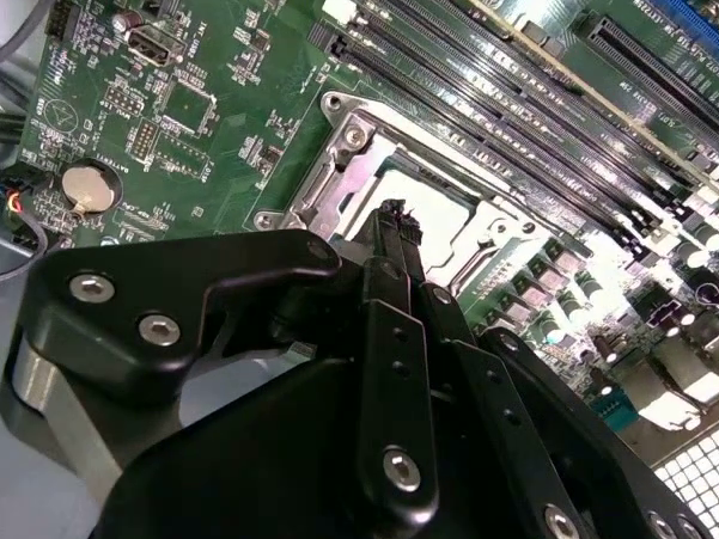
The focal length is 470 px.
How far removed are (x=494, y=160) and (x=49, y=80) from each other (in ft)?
0.55

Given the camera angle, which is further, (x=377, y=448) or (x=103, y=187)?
(x=103, y=187)

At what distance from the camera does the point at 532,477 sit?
0.07 metres

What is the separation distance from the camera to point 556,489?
7.2 cm

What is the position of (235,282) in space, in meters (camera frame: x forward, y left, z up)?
(0.089, 0.024, -0.002)

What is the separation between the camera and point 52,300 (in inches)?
2.61

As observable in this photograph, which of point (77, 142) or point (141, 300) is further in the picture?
point (77, 142)

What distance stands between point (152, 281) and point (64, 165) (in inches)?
5.58

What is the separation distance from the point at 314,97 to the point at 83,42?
0.270ft

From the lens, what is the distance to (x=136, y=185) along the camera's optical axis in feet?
0.62

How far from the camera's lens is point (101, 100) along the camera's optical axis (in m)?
0.17

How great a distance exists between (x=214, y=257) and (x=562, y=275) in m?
0.16

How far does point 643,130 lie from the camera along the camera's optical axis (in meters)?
0.18

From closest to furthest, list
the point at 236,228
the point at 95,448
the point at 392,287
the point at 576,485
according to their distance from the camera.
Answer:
the point at 95,448 → the point at 576,485 → the point at 392,287 → the point at 236,228

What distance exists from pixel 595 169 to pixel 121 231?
19.5 cm

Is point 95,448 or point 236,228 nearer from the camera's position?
point 95,448

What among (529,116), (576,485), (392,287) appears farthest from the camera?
(529,116)

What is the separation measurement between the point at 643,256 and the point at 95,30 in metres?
0.22

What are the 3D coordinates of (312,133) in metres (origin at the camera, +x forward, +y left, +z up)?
(0.178, 0.018, 0.051)

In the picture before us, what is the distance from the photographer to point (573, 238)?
200 millimetres

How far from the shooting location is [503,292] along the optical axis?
21.5cm

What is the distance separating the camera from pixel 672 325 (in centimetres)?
21.1

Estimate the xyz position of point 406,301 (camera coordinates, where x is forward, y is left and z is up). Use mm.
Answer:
(112, -11, -8)
